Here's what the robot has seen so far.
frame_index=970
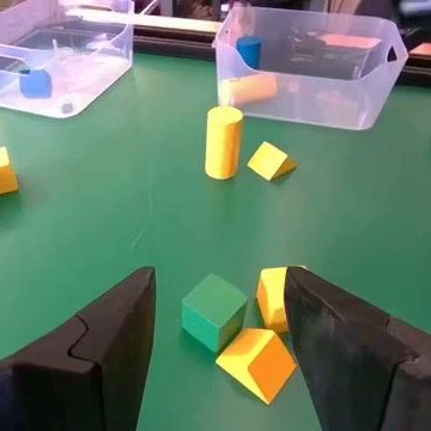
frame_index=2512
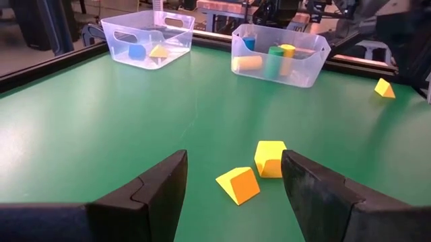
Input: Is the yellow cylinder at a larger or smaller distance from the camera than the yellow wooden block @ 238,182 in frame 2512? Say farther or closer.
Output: farther
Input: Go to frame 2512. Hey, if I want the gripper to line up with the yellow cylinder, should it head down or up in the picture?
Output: up
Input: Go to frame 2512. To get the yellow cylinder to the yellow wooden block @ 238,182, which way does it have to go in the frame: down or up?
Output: down
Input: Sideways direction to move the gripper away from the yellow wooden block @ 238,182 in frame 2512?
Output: left
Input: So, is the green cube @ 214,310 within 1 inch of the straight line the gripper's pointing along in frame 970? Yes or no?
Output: No
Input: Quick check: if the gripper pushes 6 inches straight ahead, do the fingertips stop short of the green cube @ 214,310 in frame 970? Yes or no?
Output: No
